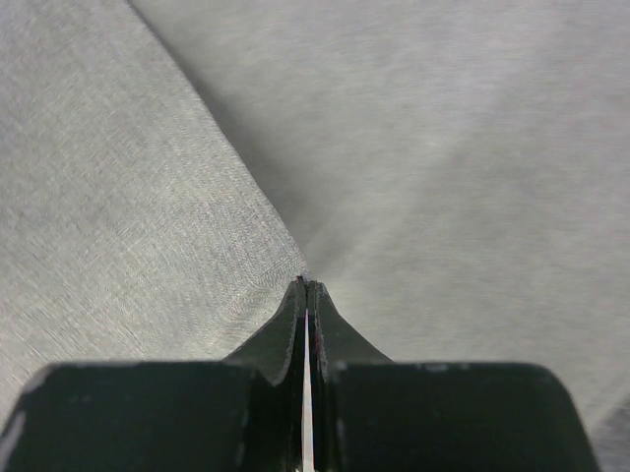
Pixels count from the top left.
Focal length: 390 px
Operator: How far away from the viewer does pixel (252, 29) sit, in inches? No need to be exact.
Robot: That's 7 inches.
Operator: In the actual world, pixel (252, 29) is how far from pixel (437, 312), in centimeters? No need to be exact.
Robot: Looks like 17 centimeters.
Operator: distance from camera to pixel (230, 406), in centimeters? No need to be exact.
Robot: Depth: 3 centimeters.
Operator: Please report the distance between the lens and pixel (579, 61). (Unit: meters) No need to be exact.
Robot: Maybe 0.18 meters.
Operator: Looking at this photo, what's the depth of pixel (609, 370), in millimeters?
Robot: 205 millimeters or so.
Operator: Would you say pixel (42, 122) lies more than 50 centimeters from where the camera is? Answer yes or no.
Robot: no
